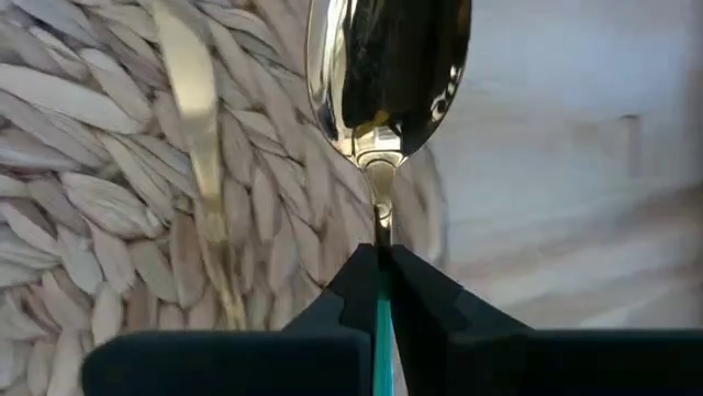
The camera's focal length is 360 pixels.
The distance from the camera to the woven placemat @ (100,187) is 118 mm.
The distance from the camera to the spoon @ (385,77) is 97 mm.
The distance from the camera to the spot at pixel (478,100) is 183 mm.
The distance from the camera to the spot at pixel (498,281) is 201 mm.
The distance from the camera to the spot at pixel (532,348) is 37 mm.
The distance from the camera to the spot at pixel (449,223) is 182 mm.
